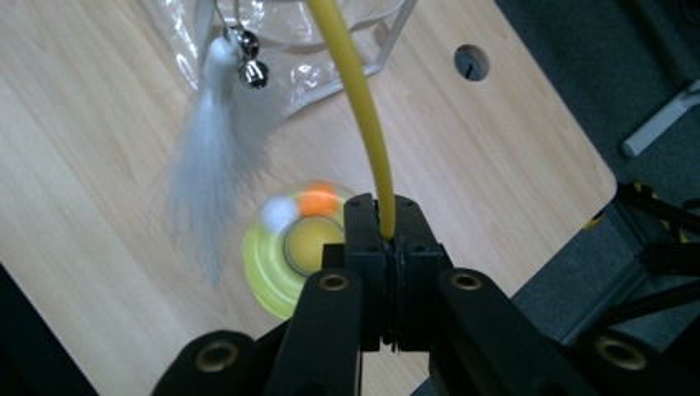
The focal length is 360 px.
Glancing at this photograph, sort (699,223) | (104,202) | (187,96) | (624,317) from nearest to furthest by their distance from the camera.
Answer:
1. (104,202)
2. (187,96)
3. (699,223)
4. (624,317)

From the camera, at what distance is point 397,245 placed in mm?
87

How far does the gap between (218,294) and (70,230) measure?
0.143 meters

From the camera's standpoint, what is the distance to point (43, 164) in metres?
0.321

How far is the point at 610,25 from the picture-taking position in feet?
4.714

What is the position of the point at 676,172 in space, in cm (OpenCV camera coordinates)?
(129.7, -10.0, 141.5)

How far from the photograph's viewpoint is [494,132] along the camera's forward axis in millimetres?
441

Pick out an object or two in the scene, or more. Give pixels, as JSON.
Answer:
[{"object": "yellow wand", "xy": [355, 106]}, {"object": "white feather tuft", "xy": [205, 155]}]

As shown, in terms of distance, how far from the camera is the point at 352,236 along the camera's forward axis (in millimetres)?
89

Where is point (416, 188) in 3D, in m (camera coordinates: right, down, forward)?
(0.076, -0.010, 0.406)

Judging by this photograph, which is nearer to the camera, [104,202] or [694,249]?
[104,202]

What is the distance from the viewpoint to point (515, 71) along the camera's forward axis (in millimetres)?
462

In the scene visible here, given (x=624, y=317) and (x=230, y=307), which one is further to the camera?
(x=624, y=317)

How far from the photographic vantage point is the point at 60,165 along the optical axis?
32.4 centimetres

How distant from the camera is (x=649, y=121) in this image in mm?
1380

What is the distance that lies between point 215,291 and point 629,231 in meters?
1.522

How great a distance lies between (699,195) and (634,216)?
14.10 inches

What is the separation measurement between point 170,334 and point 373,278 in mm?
316
